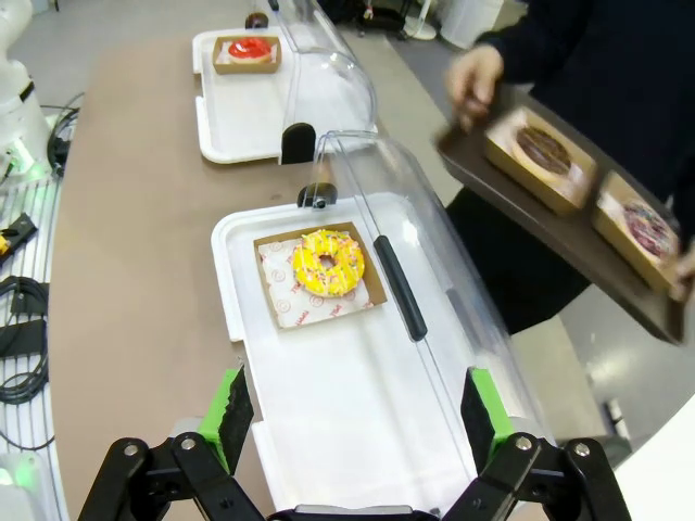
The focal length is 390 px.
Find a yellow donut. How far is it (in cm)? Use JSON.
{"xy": [321, 281], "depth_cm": 49.1}
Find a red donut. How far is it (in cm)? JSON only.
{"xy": [252, 49], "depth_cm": 73.1}
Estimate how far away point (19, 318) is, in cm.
52.5
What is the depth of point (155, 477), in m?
0.085
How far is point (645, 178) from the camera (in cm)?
42.2
